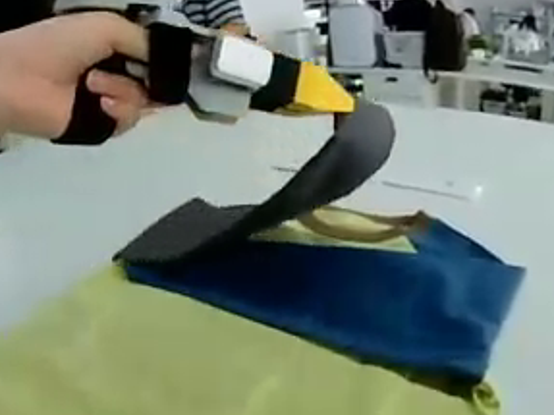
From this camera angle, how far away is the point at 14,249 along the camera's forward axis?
18.41 inches

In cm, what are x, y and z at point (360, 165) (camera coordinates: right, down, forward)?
(5.8, -3.0, 28.2)

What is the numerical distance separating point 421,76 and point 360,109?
2192 millimetres

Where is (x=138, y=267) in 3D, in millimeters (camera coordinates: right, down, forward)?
(-130, 54, 364)

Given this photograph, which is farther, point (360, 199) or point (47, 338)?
point (360, 199)

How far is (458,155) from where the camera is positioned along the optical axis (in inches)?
23.64

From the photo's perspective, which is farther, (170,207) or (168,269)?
(170,207)

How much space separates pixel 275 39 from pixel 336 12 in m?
0.588

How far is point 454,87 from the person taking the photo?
241.0 cm

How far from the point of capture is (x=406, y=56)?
2.276 metres

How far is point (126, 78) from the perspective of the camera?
20.1cm

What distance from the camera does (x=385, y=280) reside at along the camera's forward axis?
302mm

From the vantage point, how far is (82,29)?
0.172 meters

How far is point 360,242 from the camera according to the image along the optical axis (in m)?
0.369

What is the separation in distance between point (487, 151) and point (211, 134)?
1.881 feet

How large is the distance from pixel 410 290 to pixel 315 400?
0.119 m

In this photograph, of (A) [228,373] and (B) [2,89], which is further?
(A) [228,373]

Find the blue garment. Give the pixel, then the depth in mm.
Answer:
[356, 290], 295 mm
